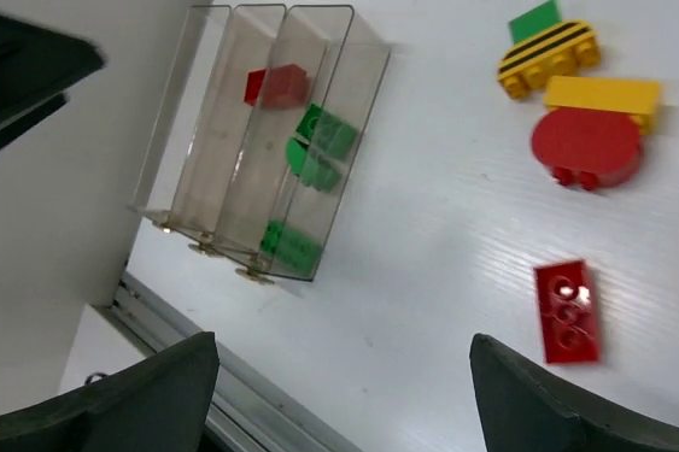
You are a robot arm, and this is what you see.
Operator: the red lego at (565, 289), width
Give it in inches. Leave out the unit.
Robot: 1.2
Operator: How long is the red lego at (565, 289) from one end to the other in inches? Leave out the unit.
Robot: 2.4
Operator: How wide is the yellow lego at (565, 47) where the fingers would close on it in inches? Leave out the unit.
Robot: 1.1
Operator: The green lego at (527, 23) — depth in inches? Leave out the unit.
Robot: 12.4
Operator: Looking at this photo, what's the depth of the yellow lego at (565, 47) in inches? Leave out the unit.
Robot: 11.8
